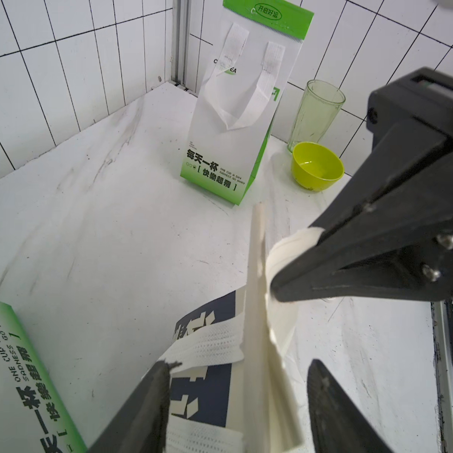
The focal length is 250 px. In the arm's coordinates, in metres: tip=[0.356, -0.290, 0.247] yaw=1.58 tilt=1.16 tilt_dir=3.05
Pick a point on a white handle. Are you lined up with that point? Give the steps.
White handle: at (237, 36)
Spot straight below the gripper: (187, 421)
Gap right in the image: about 0.010 m
Gap up in the image: about 0.392 m
Image right, in the arm's axes = (cos(yaw), sin(yaw)) = (cos(1.58), sin(1.58)) = (-0.009, 1.000)
Image up, in the arm's axes = (-sin(yaw), cos(yaw)) = (-1.000, -0.009)
Move = gap right * image right + gap up * image up = 0.010 * (-0.009, 1.000) + 0.392 * (-1.000, -0.009) = (-0.392, 0.006) m
Goal = tip + move = (0.356, -0.290) + (-0.392, 0.006) = (-0.036, -0.284) m
Length of the move = sqrt((-0.392)^2 + 0.006^2) = 0.392 m
Lined up (within 0.02 m)? 0.392 >= 0.02, so no
